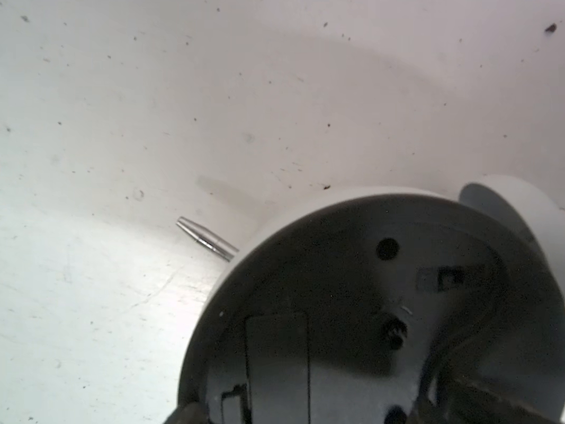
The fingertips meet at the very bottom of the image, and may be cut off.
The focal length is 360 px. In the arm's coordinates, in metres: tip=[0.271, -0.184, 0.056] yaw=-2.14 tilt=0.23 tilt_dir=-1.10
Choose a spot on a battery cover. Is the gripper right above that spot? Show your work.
Battery cover: pixel (278, 396)
Where the gripper would land: (304, 404)
Error right in the image ≈ -0.007 m
Error up in the image ≈ 0.003 m
Image right, in the arm's axes = (cos(yaw), sin(yaw)) = (cos(-2.14), sin(-2.14)) = (-0.539, -0.842)
Image up, in the arm's axes = (-sin(yaw), cos(yaw)) = (0.842, -0.539)
Move = error right × image right + error up × image up = -0.007 × (-0.539, -0.842) + 0.003 × (0.842, -0.539) = (0.006, 0.004) m
Target = tip + move = (0.271, -0.184) + (0.006, 0.004) = (0.277, -0.180) m
Length of the move = √(0.006² + 0.004²) = 0.007 m
Lined up (within 0.02 m)? 0.007 < 0.02, so yes
